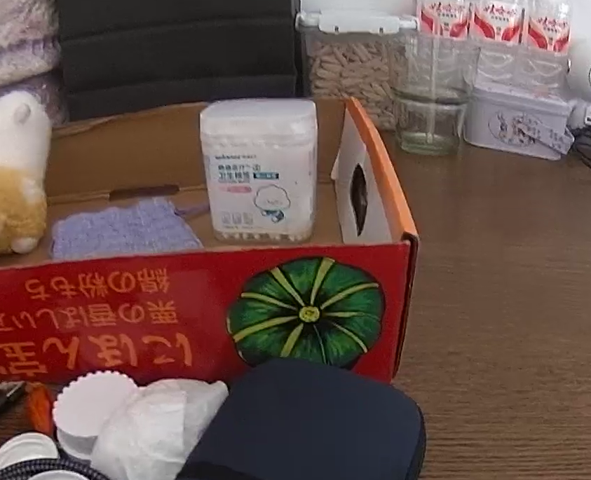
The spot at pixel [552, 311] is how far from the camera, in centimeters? 26.1 cm
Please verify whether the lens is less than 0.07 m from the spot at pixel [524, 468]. No
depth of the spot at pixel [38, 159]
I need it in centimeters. 33.6 cm
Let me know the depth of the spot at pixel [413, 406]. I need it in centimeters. 17.7 cm
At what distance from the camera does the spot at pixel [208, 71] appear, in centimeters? 51.7 cm
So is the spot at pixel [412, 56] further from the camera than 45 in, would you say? No
